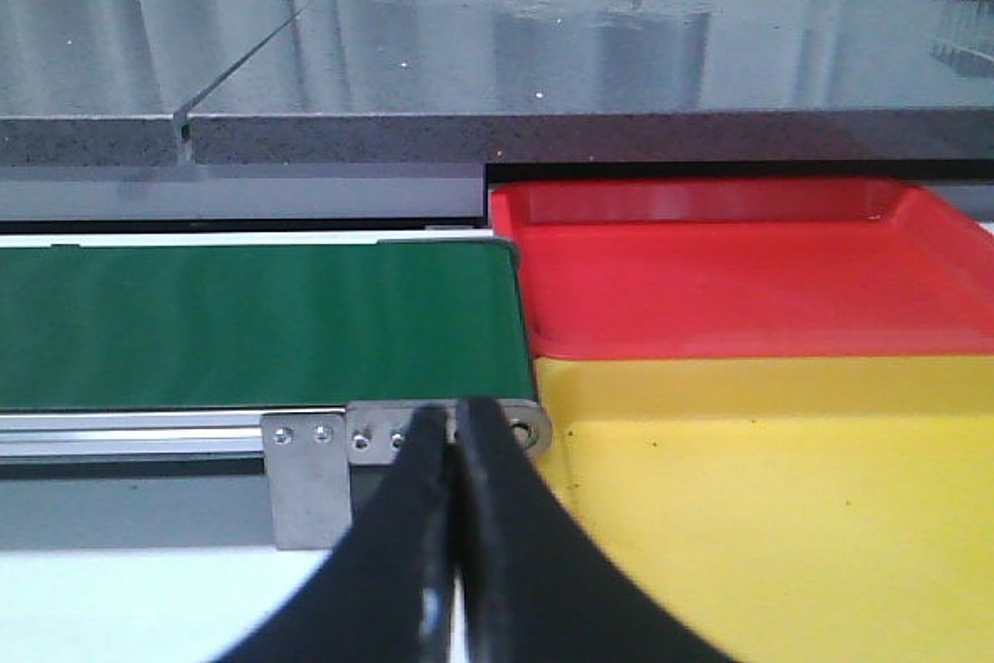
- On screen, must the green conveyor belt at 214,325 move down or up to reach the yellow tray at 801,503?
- down
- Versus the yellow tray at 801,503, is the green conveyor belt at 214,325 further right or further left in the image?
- left
